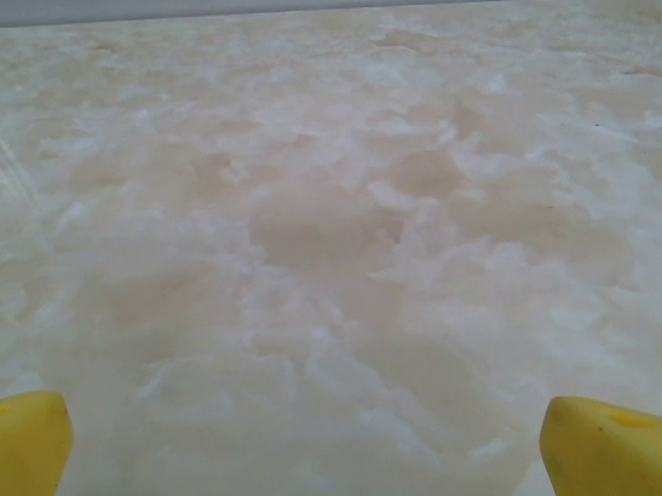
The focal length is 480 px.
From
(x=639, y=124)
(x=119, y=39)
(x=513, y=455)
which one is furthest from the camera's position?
(x=119, y=39)

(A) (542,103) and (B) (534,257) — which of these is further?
(A) (542,103)

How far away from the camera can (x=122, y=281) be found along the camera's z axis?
0.20m

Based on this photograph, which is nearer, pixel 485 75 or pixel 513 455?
pixel 513 455

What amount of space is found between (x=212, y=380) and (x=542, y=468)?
0.12 m

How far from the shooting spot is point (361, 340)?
0.18 m

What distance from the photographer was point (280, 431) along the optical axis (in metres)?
0.16

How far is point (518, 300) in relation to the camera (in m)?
0.20

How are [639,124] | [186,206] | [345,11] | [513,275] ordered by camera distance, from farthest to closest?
[345,11] → [639,124] → [186,206] → [513,275]

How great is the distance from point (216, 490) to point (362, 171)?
6.37 inches

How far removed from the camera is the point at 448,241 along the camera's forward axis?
0.714 feet

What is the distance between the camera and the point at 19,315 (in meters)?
0.19

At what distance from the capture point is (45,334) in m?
0.18

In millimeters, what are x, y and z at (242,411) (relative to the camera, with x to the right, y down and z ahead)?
(-31, 58, 166)

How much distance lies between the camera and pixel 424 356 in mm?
181

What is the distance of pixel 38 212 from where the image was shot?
22.9 centimetres

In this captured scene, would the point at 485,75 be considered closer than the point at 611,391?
No

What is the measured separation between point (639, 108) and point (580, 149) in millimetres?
60

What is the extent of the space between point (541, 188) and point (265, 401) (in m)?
0.17

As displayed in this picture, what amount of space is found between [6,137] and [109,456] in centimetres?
21.3

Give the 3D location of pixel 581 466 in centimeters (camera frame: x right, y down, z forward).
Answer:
(4.3, 3.8, 8.5)

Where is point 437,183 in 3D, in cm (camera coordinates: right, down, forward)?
(5.3, -3.3, 24.2)

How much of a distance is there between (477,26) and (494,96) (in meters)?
0.10
